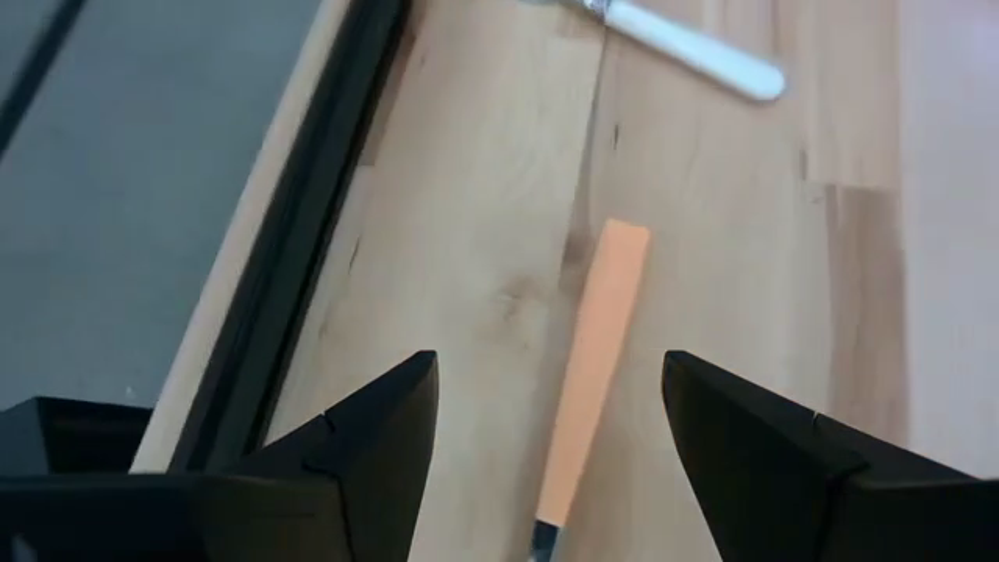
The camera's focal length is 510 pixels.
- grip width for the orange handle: 1.5 cm
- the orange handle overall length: 11.1 cm
